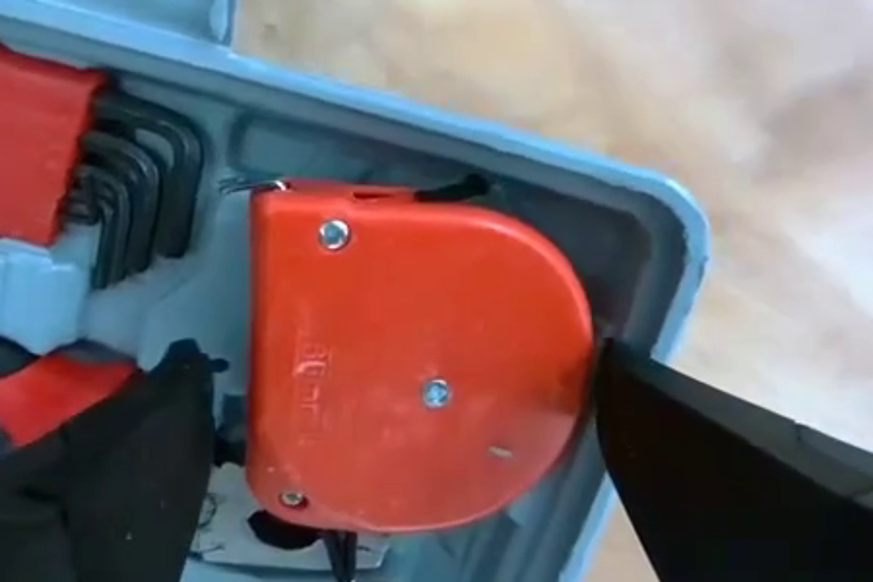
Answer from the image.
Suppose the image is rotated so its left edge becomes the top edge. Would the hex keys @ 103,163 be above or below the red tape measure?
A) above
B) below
A
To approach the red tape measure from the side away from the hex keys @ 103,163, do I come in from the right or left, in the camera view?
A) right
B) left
A
